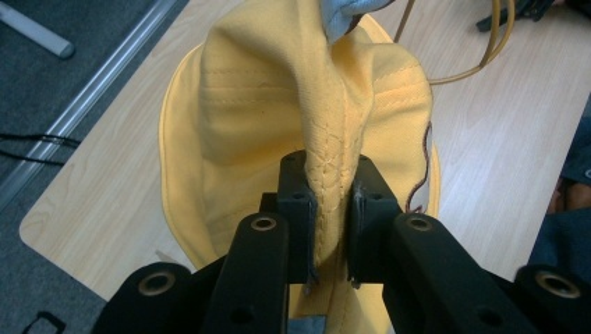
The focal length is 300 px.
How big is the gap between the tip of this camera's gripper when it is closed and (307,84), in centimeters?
3.6

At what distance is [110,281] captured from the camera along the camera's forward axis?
388mm

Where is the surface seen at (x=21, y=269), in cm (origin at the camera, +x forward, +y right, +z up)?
(102.9, -93.8, -35.0)

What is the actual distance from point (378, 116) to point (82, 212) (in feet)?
1.448

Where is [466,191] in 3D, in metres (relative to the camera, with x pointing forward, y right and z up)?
(0.391, 0.222, -0.031)

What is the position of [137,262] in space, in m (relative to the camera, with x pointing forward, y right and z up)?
(0.392, -0.206, -0.124)

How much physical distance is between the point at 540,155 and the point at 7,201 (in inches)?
61.30

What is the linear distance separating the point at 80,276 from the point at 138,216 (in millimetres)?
104

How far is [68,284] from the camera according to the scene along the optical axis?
1005 millimetres

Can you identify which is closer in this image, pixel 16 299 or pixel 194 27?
pixel 194 27

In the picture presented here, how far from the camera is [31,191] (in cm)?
110.6

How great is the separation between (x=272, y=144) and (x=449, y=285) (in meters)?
0.110

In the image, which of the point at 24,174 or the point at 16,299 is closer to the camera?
the point at 16,299

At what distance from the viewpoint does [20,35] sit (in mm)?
1283

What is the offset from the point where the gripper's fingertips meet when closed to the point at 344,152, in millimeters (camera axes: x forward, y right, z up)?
(-24, 4, 6)

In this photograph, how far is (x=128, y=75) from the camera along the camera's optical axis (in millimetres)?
1203

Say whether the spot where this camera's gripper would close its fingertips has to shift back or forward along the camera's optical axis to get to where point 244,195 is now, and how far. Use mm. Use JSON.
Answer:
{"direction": "forward", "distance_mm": 43}

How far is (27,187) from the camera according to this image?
1.113 metres

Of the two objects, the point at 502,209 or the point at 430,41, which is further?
the point at 430,41

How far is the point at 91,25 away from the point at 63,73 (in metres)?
0.239

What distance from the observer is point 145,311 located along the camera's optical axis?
52 millimetres

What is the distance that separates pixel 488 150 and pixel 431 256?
1.361ft

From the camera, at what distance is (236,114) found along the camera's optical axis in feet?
0.477

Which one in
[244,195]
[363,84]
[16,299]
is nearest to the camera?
[363,84]

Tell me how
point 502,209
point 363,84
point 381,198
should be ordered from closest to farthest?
point 381,198, point 363,84, point 502,209

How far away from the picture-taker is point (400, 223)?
7.3 centimetres

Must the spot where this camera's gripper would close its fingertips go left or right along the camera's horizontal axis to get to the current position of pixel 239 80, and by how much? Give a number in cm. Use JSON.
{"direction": "left", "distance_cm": 3.5}
